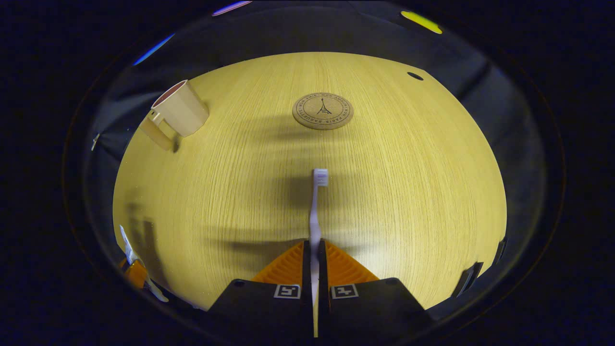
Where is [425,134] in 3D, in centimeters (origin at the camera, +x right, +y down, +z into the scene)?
(19.5, -8.1, 19.4)

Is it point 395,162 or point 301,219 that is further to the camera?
point 395,162

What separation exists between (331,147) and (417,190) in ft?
0.42

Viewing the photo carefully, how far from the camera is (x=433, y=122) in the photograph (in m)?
0.21

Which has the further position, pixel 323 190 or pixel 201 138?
pixel 201 138

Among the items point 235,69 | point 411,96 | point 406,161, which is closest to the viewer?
point 406,161

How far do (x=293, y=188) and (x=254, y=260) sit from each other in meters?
0.10

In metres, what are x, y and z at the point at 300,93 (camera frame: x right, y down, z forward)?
(-0.014, -0.167, 0.233)

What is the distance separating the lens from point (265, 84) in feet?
0.83

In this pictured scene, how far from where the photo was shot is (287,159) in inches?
7.17

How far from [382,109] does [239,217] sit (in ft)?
0.91

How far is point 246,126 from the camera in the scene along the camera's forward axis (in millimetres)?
207

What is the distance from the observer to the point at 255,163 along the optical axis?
0.18 meters

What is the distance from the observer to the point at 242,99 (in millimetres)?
236

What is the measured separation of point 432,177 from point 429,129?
0.11m

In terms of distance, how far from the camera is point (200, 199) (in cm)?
16.5

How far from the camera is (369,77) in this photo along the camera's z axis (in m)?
0.26
